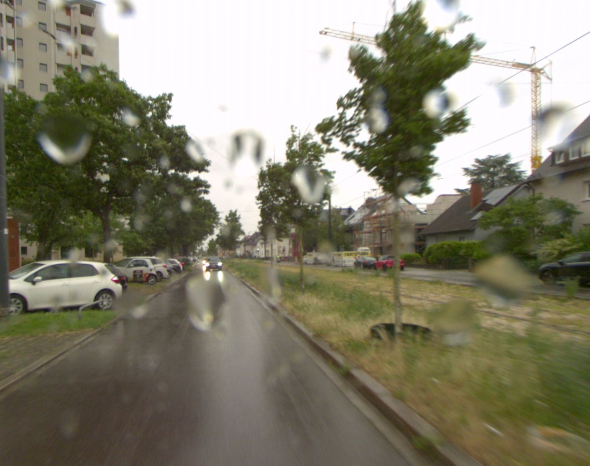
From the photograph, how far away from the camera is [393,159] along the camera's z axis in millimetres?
6485

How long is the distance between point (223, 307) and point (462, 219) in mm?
38424

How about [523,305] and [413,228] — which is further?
[413,228]

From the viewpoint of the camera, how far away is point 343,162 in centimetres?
707

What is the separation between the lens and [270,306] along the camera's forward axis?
40.3 ft

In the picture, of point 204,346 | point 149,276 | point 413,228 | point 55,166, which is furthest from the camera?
point 413,228

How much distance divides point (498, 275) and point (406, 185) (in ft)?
87.1

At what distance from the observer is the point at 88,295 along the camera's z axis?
11.0 meters

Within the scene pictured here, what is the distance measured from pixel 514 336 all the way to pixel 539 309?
4.99 m

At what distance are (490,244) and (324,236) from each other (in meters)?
40.8

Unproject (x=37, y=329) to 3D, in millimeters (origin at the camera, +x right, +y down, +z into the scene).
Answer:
(-5630, 2081, 7981)

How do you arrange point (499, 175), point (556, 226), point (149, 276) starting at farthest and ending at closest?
point (499, 175)
point (556, 226)
point (149, 276)

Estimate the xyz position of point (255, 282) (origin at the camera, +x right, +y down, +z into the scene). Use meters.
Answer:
(-2.04, 2.32, 19.01)

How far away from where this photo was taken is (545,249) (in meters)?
28.7

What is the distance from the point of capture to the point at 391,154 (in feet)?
21.5

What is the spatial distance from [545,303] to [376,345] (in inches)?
422

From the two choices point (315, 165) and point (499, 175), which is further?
point (499, 175)

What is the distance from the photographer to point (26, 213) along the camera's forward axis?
2252cm

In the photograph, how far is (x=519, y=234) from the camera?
31.1m

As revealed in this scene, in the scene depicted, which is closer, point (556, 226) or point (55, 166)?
point (55, 166)

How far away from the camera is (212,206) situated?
146 feet

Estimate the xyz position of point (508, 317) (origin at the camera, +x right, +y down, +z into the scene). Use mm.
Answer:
(5150, 2174, 11512)

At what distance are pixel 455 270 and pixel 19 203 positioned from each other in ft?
107
